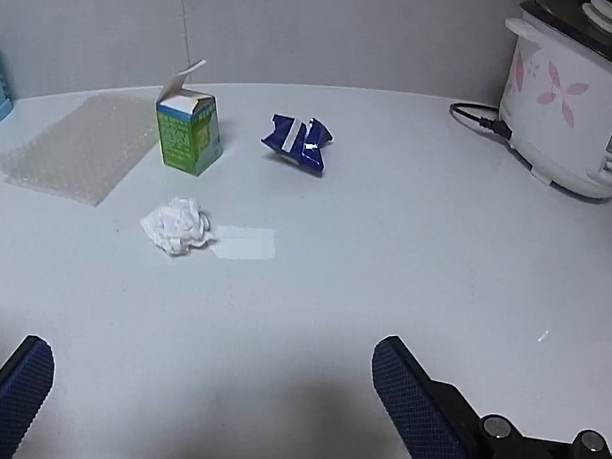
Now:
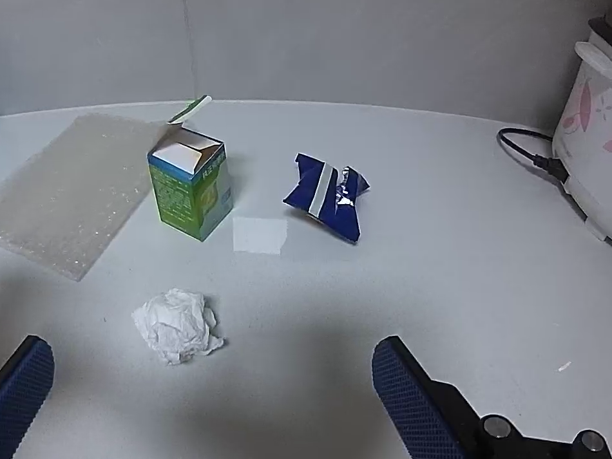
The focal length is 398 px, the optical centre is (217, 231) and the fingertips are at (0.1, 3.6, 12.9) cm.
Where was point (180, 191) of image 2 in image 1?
[181, 130]
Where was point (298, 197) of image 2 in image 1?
[273, 139]
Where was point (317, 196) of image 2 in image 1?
[288, 139]
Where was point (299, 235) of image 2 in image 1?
[275, 172]
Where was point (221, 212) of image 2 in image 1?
[213, 154]
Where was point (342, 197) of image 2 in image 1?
[309, 143]
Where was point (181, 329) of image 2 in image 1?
[182, 221]
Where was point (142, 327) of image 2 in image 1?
[148, 228]
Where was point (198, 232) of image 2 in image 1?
[194, 167]
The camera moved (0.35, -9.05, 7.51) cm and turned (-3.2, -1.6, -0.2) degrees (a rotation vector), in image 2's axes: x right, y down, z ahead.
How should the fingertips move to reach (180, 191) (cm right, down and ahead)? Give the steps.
In image 1: (181, 130)
Lens distortion: small
Corrected for the turn = (181, 130) rotated by (3.2, 1.6, 0.2) degrees = (192, 106)
Disparity in y = 106 - 191 = -85 px
Pixels from centre = 106 - 231 = -125 px
Depth = (focal length * move down - pixels from centre * move ahead) / disparity = (398 * (-9.05) - (-125) * 7.51) / (-85) = (-3601.9 - (-938.75)) / (-85) = -2663.15 / (-85) = 31.3 cm
Right of the camera = (x - centre x) * depth / focal length = (180 - 217) * 31.3 / 398 = -2.9 cm
Down from the camera = (y - centre y) * depth / focal length = (191 - 231) * 31.3 / 398 = -3.1 cm
Offset = (right, down, depth) - fingertips = (-2.9, -3.1, 31.3) - (0.1, 3.6, 12.9) = (-3.0, -6.7, 18.4) cm
Would the fingertips close on that exact spot? no
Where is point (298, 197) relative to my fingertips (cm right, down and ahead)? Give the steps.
In image 1: (273, 139)
Lens distortion: small
Corrected for the turn = (273, 139) rotated by (3.2, 1.6, 0.2) degrees = (286, 115)
Disparity in y = 115 - 197 = -82 px
Pixels from centre = 115 - 231 = -116 px
Depth = (focal length * move down - pixels from centre * move ahead) / disparity = (398 * (-9.05) - (-116) * 7.51) / (-82) = (-3601.9 - (-871.16)) / (-82) = -2730.74 / (-82) = 33.3 cm
Right of the camera = (x - centre x) * depth / focal length = (298 - 217) * 33.3 / 398 = 6.8 cm
Down from the camera = (y - centre y) * depth / focal length = (197 - 231) * 33.3 / 398 = -2.8 cm
Offset = (right, down, depth) - fingertips = (6.8, -2.8, 33.3) - (0.1, 3.6, 12.9) = (6.7, -6.4, 20.4) cm
Would the fingertips close on that exact spot? no
